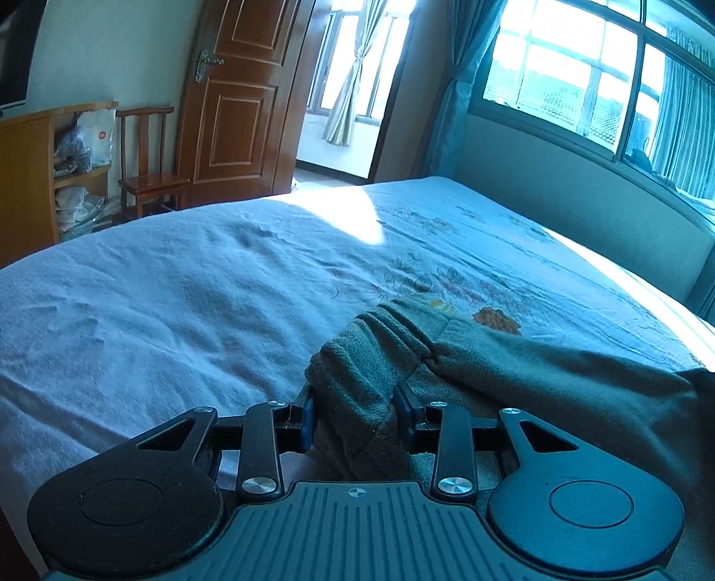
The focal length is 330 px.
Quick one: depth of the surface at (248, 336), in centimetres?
23.6
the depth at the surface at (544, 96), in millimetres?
1408
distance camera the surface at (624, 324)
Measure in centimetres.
44.6
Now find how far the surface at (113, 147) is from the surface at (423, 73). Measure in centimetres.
162.6
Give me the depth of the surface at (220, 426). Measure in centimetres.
8.8
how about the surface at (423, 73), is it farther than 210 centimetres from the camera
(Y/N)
N
